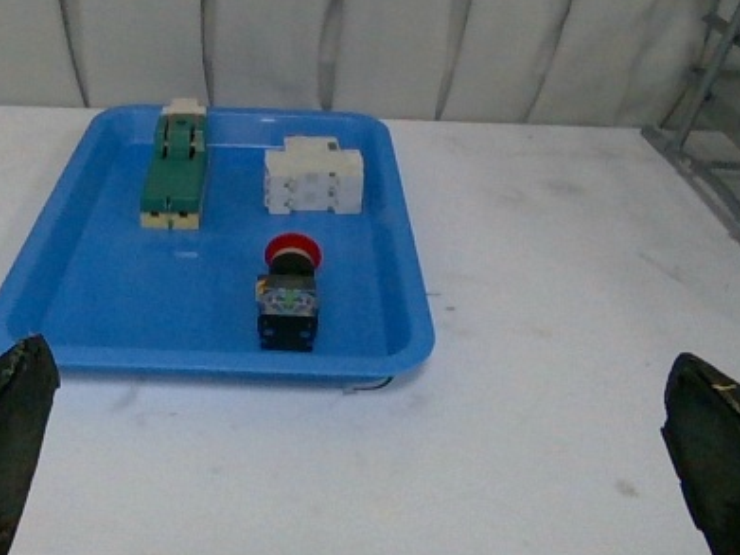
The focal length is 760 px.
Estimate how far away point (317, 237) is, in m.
0.575
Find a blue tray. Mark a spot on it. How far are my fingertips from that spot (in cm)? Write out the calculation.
Where the fingertips would meet: at (346, 346), depth ≈ 10.2 cm
Blue tray: at (122, 298), depth ≈ 50.8 cm
Forward = object depth - fingertip depth = 50.8 - 10.2 = 40.6 cm
Right of the fingertips ≈ -11.5 cm
Down from the fingertips ≈ 5.3 cm
Distance = sqrt(forward^2 + right^2 + down^2) = sqrt(40.6^2 + (-11.5)^2 + 5.3^2) = 42.5 cm
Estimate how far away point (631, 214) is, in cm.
61.5
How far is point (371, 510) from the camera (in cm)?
37.5
